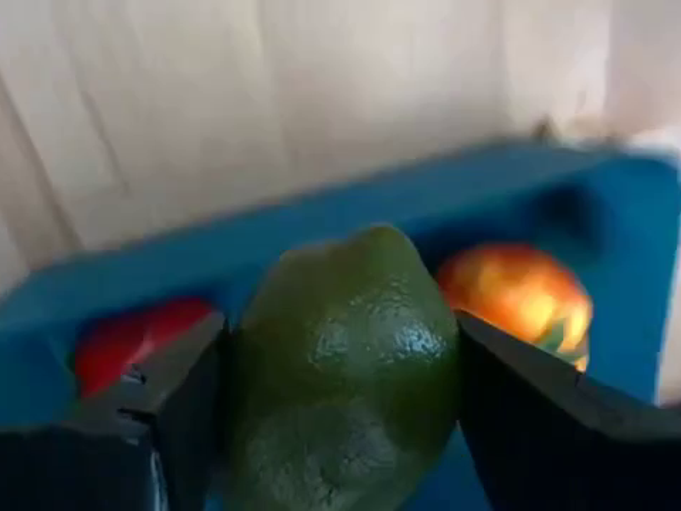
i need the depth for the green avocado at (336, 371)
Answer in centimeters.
8.1 cm
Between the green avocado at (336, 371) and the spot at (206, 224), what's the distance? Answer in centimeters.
12.8 cm
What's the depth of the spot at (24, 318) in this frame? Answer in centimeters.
14.0 cm
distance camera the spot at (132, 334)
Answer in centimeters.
17.5 cm
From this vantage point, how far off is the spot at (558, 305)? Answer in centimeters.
18.6 cm
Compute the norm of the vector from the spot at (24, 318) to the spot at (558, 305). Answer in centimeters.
19.3 cm
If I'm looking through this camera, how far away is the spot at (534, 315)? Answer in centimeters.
18.4 cm
